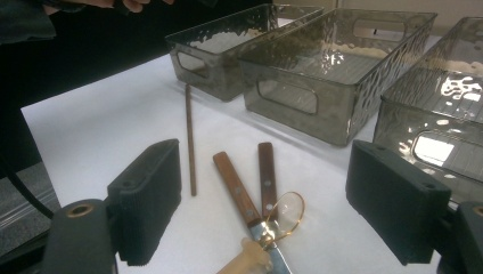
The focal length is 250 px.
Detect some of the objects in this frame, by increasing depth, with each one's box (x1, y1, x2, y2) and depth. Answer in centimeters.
clear gray plastic bin: [374, 17, 483, 202]; 17.7 cm
wooden handled knife: [213, 152, 292, 274]; 21.0 cm
clear gray plastic bin: [239, 9, 436, 146]; 28.1 cm
clear gray plastic bin: [165, 5, 324, 102]; 35.4 cm
brown wooden stick: [186, 84, 197, 196]; 38.3 cm

